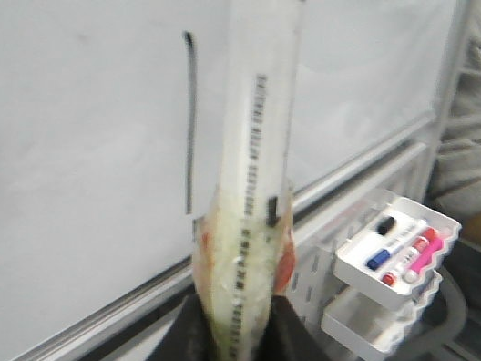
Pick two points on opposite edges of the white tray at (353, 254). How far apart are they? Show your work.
True size ≈ 9.6 cm
Edges: (365, 228), (432, 273)
Size in the image = √((432 − 365)² + (273 − 228)²) = 81 px
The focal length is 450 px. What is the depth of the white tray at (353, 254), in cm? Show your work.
Depth = focal length × true size ÷ size in the image = 450 × 9.6 ÷ 81 = 53.3 cm
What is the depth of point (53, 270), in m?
0.197
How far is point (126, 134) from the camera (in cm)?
20.0
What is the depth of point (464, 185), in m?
0.643
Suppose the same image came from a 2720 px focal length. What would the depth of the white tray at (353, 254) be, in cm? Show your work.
Depth = focal length × true size ÷ size in the image = 2720 × 9.6 ÷ 81 = 322.4 cm
